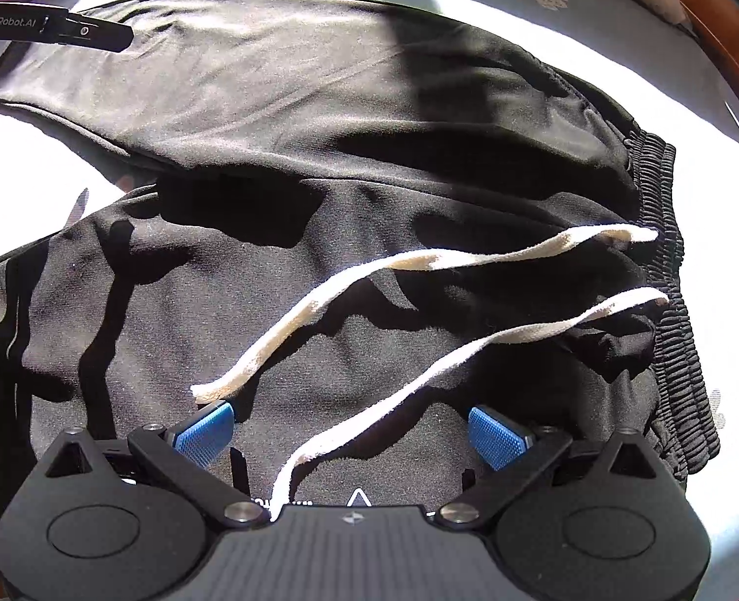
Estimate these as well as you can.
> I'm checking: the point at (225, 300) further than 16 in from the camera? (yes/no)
no
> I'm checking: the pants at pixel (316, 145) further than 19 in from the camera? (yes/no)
no
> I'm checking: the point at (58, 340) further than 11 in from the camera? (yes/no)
no
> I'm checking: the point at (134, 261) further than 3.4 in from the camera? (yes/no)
yes
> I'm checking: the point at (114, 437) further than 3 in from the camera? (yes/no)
yes
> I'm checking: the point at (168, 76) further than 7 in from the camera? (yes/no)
yes
